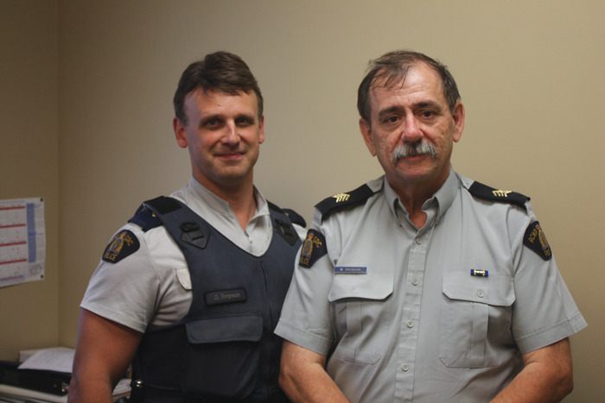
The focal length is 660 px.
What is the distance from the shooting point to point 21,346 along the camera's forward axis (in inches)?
107

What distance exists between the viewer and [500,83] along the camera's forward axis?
1.81 m

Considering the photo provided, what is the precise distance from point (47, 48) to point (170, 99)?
0.68 meters

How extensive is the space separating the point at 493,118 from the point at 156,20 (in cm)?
138

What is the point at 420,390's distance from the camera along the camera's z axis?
144 cm

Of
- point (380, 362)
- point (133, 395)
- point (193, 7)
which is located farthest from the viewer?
point (193, 7)

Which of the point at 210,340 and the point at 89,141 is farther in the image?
the point at 89,141

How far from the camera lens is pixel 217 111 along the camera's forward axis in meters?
1.78

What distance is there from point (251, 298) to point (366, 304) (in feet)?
1.15

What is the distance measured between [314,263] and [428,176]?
13.5 inches

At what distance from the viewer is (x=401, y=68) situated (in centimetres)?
154

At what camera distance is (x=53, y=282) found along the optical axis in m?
2.85

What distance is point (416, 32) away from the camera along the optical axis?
194cm

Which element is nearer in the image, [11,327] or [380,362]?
[380,362]

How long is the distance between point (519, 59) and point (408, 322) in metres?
0.80

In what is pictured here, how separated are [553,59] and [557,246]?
50 centimetres

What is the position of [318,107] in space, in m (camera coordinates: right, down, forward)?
(0.05, -0.31, 2.15)

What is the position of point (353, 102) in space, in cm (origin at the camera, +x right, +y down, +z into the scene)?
(16, -31, 208)

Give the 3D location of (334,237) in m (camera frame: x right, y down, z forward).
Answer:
(0.08, 0.09, 1.62)

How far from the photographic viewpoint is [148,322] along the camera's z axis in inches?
67.2

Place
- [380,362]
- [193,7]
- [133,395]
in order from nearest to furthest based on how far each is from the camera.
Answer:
[380,362] < [133,395] < [193,7]

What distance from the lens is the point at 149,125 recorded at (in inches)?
101

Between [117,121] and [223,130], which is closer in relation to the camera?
[223,130]
